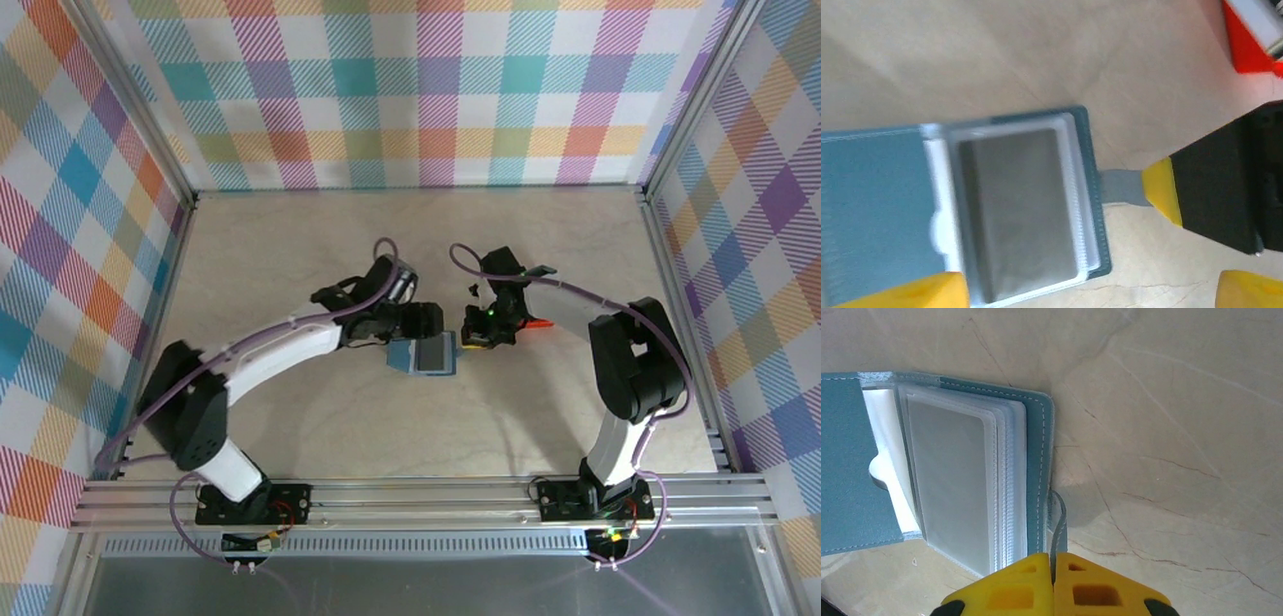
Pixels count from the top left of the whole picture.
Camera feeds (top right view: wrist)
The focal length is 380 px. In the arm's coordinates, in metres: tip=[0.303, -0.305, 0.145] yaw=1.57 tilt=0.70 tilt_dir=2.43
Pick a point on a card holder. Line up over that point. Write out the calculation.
Card holder: pixel (866, 206)
Spot straight below the gripper: (977, 227)
Gap right in the picture ≈ -0.052 m
Gap up in the picture ≈ 0.014 m
Picture right, in the arm's axes = (cos(yaw), sin(yaw)) = (cos(1.57), sin(1.57)) = (0.001, 1.000)
Picture up, in the arm's axes = (-sin(yaw), cos(yaw)) = (-1.000, 0.001)
Move = gap right × picture right + gap up × picture up = -0.052 × (0.001, 1.000) + 0.014 × (-1.000, 0.001) = (-0.014, -0.052) m
Goal = tip + move = (0.303, -0.305) + (-0.014, -0.052) = (0.289, -0.357) m
Length of the move = √((-0.014)² + (-0.052)²) = 0.054 m
Already lined up (within 0.02 m)? 0.054 ≥ 0.02, so no
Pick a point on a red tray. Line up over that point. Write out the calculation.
Red tray: pixel (1239, 50)
Spot straight below the gripper: (977, 227)
Gap right in the picture ≈ 0.187 m
Gap up in the picture ≈ 0.118 m
Picture right, in the arm's axes = (cos(yaw), sin(yaw)) = (cos(1.57), sin(1.57)) = (0.001, 1.000)
Picture up, in the arm's axes = (-sin(yaw), cos(yaw)) = (-1.000, 0.001)
Move = gap right × picture right + gap up × picture up = 0.187 × (0.001, 1.000) + 0.118 × (-1.000, 0.001) = (-0.118, 0.187) m
Goal = tip + move = (0.303, -0.305) + (-0.118, 0.187) = (0.185, -0.118) m
Length of the move = √((-0.118)² + 0.187²) = 0.221 m
Already lined up (within 0.02 m)? 0.221 ≥ 0.02, so no
